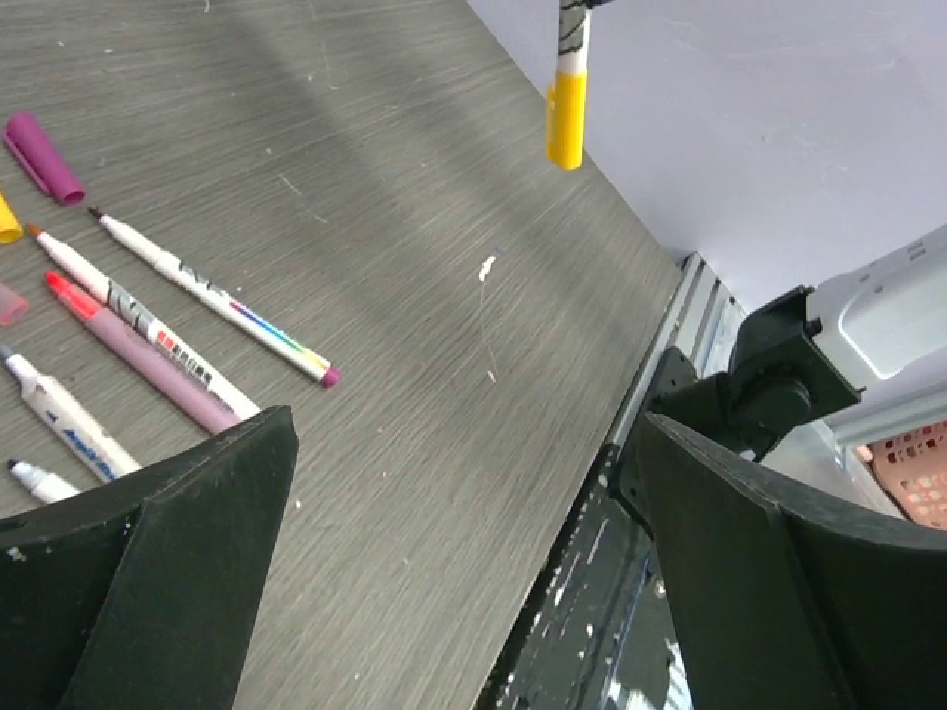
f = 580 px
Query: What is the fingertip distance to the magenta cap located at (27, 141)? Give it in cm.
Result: 24.3 centimeters.
